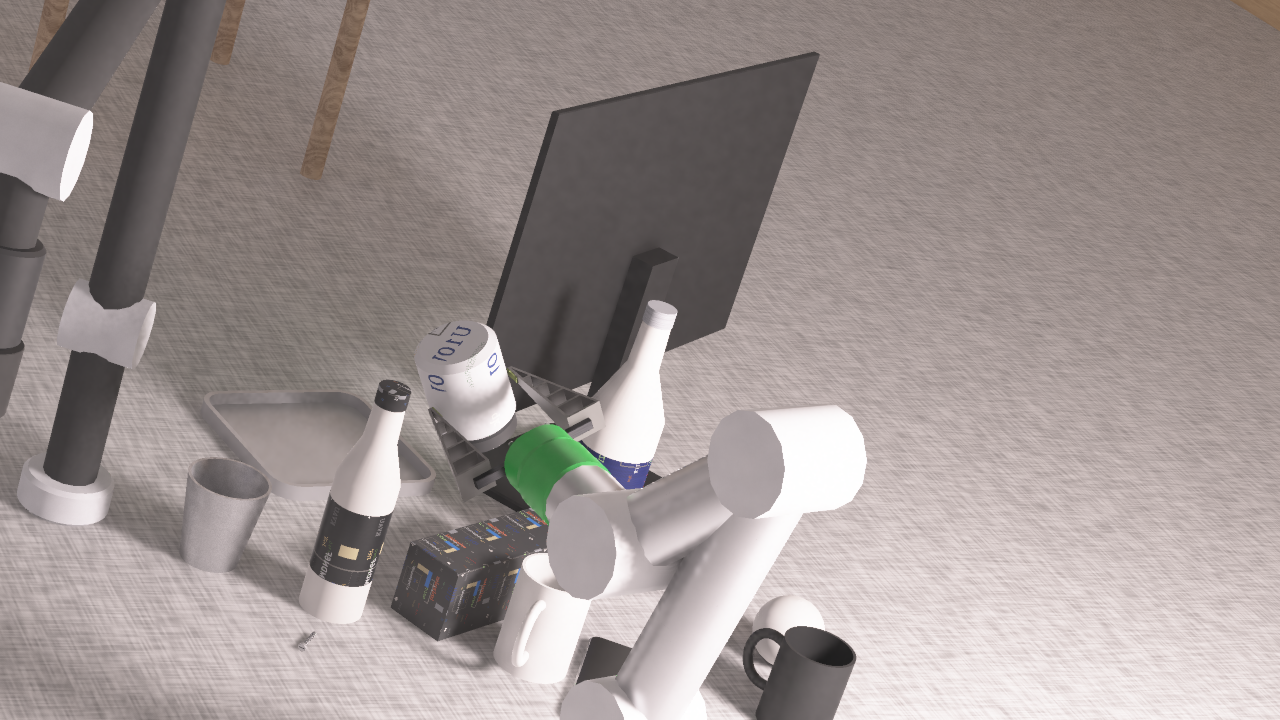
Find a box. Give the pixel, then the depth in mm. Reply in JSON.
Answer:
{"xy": [467, 573], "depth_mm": 2480}

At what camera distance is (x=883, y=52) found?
490.8 cm

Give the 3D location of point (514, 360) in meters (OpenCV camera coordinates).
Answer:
(-0.122, 0.000, 2.628)

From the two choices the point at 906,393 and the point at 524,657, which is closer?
the point at 524,657

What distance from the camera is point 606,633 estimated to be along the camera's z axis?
261.0 cm

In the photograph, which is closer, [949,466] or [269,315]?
[269,315]

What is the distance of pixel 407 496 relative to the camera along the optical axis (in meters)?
2.744

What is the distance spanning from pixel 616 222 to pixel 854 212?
137.9 cm

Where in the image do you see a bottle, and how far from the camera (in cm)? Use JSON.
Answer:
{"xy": [357, 514], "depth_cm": 242.6}

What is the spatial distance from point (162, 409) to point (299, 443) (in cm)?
14.3

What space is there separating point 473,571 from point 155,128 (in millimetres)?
496

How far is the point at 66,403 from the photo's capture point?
8.056 ft

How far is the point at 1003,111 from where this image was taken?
15.717 feet

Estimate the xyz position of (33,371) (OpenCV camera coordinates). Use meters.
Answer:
(-0.617, 0.012, 2.744)

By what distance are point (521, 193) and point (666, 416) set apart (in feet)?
2.081

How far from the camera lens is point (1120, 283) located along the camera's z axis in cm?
409.7

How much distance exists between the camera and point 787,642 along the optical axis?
2514 mm

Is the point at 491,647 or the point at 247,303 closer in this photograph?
the point at 491,647

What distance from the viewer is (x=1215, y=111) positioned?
5.268m
